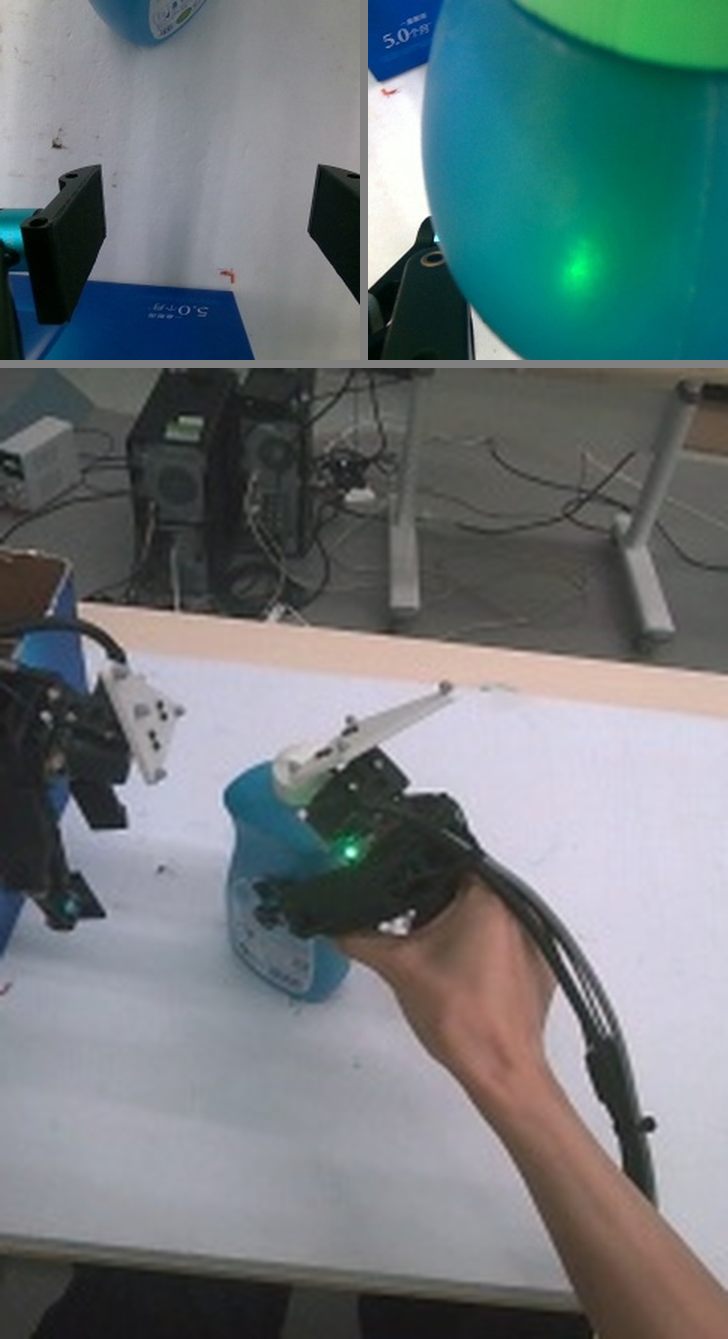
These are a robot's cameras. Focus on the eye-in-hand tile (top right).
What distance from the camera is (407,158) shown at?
21.8cm

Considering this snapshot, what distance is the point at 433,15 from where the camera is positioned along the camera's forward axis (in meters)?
0.223

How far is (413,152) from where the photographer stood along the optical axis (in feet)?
0.721

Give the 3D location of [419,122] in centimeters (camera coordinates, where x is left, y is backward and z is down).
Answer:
(8.9, -23.0, -4.0)

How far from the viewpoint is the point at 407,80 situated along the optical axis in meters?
0.246

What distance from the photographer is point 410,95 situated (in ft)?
0.788

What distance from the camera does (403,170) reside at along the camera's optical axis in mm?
215

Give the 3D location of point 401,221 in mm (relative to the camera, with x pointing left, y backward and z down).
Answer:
(88, -200, 25)

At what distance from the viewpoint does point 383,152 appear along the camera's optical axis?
221 mm

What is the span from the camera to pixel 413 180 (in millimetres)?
211

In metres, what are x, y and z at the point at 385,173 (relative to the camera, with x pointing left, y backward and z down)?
(0.105, -0.214, -0.004)

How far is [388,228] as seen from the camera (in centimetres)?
19.8
